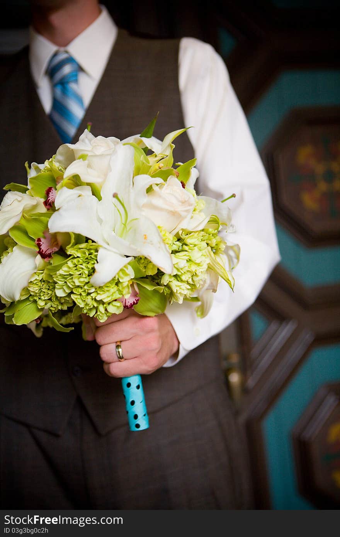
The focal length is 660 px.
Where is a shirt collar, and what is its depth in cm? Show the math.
Pixel: (78, 48)
Endpoints: (29, 62), (116, 34)
Apparent span = sqrt((116 - 29)**2 + (62 - 34)**2) = 91 px
Actual span ~ 15.9 cm
Depth = focal length * actual span / apparent span = 660 * 15.9 / 91 = 115.3 cm
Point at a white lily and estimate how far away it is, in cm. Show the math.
Pixel: (114, 218)
Endpoints: (111, 157), (164, 272)
Apparent span = sqrt((164 - 111)**2 + (272 - 157)**2) = 127 px
Actual span ~ 15.1 cm
Depth = focal length * actual span / apparent span = 660 * 15.1 / 127 = 78.5 cm
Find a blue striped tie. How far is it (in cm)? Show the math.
Pixel: (65, 96)
Endpoints: (62, 51), (69, 141)
Apparent span = sqrt((69 - 62)**2 + (141 - 51)**2) = 90 px
Actual span ~ 15.4 cm
Depth = focal length * actual span / apparent span = 660 * 15.4 / 90 = 112.9 cm
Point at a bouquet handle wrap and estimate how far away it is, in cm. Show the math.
Pixel: (135, 403)
Endpoints: (130, 376), (140, 430)
Apparent span = sqrt((140 - 130)**2 + (430 - 376)**2) = 55 px
Actual span ~ 7.6 cm
Depth = focal length * actual span / apparent span = 660 * 7.6 / 55 = 91.2 cm
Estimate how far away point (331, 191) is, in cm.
153.7
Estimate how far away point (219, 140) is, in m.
1.123
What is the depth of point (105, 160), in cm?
81.5
